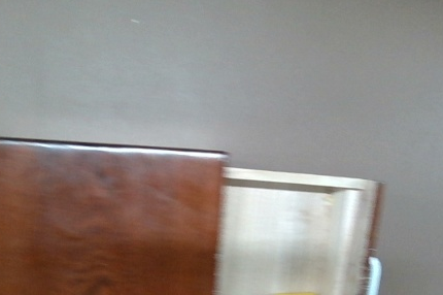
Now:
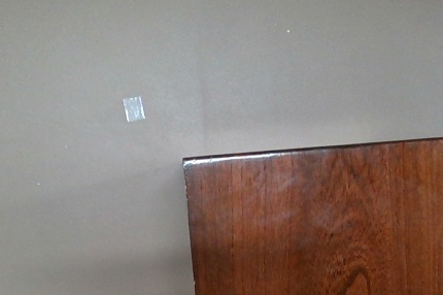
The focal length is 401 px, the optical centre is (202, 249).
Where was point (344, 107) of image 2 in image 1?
[190, 111]
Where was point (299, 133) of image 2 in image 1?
[139, 131]
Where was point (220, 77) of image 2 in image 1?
[59, 60]
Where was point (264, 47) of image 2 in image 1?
[108, 35]
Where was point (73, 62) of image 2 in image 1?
out of view
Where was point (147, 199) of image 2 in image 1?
out of view
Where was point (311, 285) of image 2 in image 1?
[49, 289]
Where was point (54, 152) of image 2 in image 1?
out of view
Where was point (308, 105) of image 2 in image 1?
[151, 103]
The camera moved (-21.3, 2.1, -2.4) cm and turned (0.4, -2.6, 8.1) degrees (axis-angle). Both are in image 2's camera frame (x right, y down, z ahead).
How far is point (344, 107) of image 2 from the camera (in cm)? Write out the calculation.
Match in image 1: (190, 111)
Lens distortion: small
With the camera's turn undone = (190, 111) rotated by (-0.4, 2.6, -8.1) degrees = (189, 116)
Disparity in x = 189 - 344 = -155 px
Pixels from centre = 189 - 202 = -13 px
Depth = (focal length × move right - pixels from centre × move ahead) / disparity = (401 × (-21.3) - (-13) × (-2.4)) / (-155) = (-8541.3 - 31.2) / (-155) = -8572.5 / (-155) = 55.3 cm
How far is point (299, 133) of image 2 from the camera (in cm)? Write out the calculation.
Match in image 1: (139, 131)
Lens distortion: small
With the camera's turn undone = (139, 131) rotated by (-0.4, 2.6, -8.1) degrees = (142, 144)
Disparity in x = 142 - 299 = -157 px
Pixels from centre = 142 - 202 = -60 px
Depth = (focal length × move right - pixels from centre × move ahead) / disparity = (401 × (-21.3) - (-60) × (-2.4)) / (-157) = (-8541.3 - 144) / (-157) = -8685.3 / (-157) = 55.3 cm
